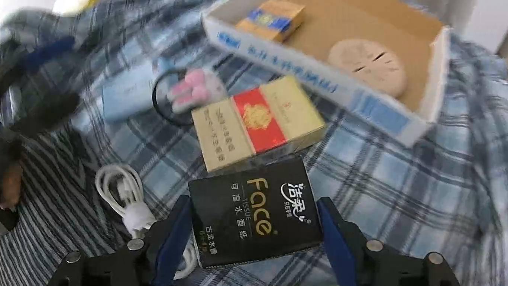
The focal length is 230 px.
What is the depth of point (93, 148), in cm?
19.8
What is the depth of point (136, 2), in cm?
32.2
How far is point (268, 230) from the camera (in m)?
0.103
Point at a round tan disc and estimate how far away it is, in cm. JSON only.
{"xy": [367, 61], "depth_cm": 19.2}
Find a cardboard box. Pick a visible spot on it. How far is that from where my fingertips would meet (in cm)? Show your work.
Where the fingertips would meet: at (254, 203), depth ≈ 12.9 cm
Cardboard box: at (270, 121), depth ≈ 16.3 cm
Forward = object depth − fingertip depth = 16.3 − 12.9 = 3.4 cm
Right of the fingertips ≈ 1.2 cm
Down from the fingertips ≈ -5.0 cm
Total distance = √(forward² + right² + down²) = √(3.4² + 1.2² + (-5.0)²) = 6.2 cm
